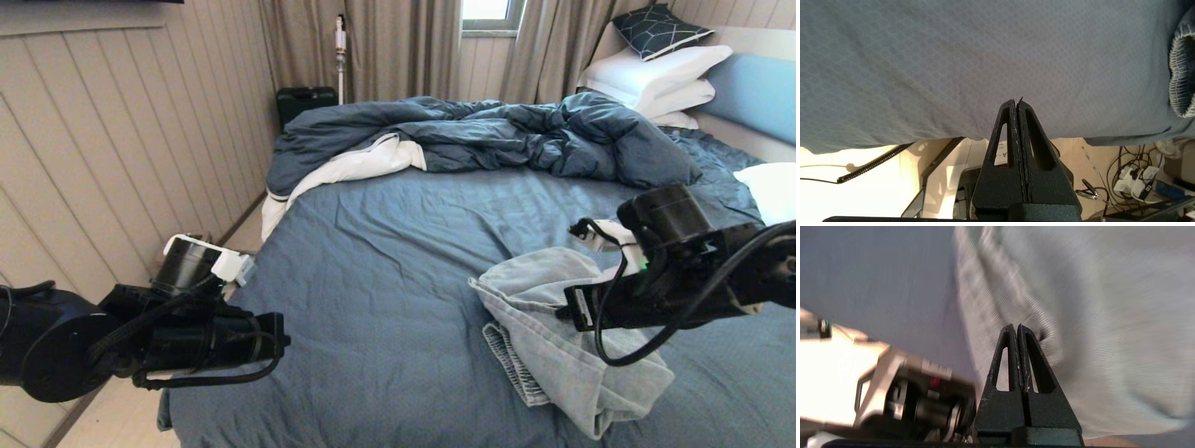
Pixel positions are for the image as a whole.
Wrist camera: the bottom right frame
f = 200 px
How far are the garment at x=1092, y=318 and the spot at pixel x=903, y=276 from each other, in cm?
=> 23.9
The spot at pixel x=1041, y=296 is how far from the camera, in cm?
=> 19.5
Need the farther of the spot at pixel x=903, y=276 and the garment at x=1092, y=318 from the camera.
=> spot at pixel x=903, y=276
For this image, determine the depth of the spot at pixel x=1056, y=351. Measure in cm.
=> 19.8
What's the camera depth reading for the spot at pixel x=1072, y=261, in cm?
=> 18.6
